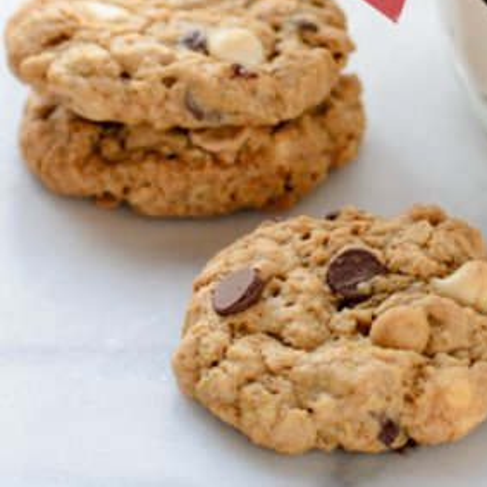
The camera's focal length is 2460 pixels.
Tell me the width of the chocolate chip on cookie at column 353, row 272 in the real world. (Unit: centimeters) Approximately 1 centimetre
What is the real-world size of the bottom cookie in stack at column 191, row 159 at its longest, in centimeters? Approximately 7 centimetres
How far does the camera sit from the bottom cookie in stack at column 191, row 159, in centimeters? Approximately 50 centimetres
